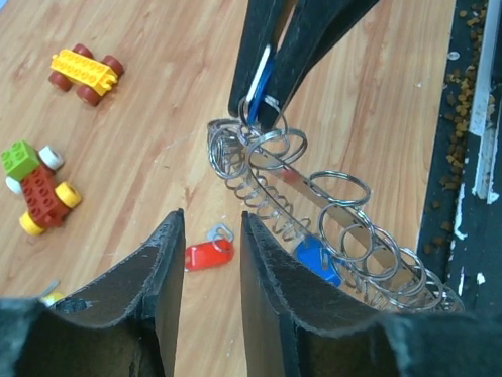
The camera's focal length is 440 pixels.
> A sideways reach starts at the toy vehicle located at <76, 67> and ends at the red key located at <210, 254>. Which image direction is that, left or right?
Right.
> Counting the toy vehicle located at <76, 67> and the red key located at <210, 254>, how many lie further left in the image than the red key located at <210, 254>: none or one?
One.
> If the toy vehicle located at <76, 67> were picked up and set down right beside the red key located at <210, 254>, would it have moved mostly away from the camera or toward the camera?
Toward the camera.
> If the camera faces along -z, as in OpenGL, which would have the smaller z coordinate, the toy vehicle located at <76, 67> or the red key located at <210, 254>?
The toy vehicle.
